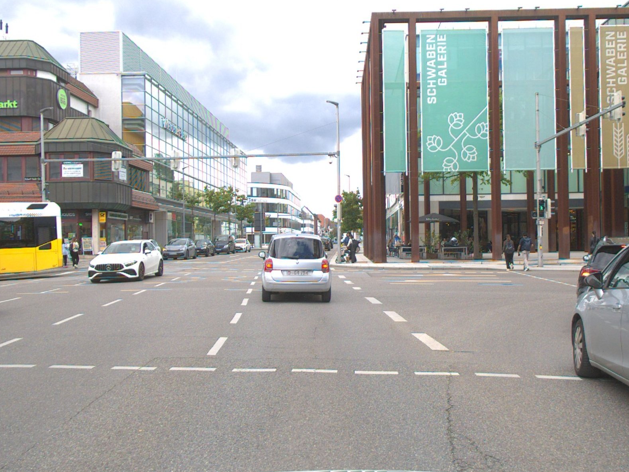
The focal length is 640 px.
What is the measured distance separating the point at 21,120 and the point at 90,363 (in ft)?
153

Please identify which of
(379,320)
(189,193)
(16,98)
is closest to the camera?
(379,320)

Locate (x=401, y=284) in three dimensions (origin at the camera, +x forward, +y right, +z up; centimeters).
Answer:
(2050, 279, -147)

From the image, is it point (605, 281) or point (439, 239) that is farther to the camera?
point (439, 239)

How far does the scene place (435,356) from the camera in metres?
8.19

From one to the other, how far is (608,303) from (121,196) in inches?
1627

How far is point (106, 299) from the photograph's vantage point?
15782 mm

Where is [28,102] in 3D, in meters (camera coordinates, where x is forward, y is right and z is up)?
(49.12, -21.61, 9.63)

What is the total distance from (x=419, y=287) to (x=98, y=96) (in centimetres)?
5174

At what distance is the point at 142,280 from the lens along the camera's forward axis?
75.6 feet

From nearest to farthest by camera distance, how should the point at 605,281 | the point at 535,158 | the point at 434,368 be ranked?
the point at 605,281
the point at 434,368
the point at 535,158

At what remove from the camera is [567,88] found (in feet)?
111

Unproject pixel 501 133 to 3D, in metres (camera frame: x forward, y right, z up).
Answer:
(34.08, 10.01, 5.20)

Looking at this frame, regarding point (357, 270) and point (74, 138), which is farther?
point (74, 138)

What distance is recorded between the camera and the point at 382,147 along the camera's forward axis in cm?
3640

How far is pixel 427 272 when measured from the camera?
26875 mm

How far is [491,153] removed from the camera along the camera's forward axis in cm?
3478

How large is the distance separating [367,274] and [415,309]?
1225 centimetres

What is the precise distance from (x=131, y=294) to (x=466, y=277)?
12.8m

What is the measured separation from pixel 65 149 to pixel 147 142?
20103 mm

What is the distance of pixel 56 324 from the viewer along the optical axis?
1113 cm

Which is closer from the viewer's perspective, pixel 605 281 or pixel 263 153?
pixel 605 281

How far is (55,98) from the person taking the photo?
1994 inches
